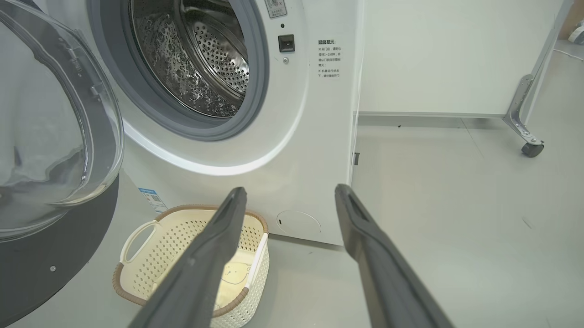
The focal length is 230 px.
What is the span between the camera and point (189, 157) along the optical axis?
514mm

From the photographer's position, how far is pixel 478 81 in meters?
0.792

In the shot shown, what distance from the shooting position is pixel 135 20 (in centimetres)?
43.1

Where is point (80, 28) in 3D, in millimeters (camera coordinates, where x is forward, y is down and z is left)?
(378, -241, 371)

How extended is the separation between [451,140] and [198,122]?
909 mm

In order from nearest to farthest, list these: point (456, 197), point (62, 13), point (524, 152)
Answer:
1. point (62, 13)
2. point (456, 197)
3. point (524, 152)

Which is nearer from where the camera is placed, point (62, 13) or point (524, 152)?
point (62, 13)

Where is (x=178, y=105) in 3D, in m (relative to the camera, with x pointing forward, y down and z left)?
(0.502, -0.130, 0.251)

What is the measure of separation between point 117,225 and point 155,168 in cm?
33.3

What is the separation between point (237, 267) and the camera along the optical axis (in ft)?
1.557

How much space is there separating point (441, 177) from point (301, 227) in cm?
51.4

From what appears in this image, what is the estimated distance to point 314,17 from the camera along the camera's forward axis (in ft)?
0.864

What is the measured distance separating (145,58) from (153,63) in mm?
28

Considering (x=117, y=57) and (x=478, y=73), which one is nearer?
(x=117, y=57)

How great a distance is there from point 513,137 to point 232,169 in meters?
1.044

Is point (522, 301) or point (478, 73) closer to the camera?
point (522, 301)

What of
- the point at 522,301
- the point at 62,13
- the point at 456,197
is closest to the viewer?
the point at 62,13

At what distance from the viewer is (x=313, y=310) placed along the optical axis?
46.3 cm

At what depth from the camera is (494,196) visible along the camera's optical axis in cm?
64.1

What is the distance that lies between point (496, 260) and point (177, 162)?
2.507ft

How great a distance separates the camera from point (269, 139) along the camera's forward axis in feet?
1.370

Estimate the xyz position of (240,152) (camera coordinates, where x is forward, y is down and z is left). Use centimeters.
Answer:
(46.1, -2.2, 10.2)

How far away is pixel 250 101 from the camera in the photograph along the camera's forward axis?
374mm
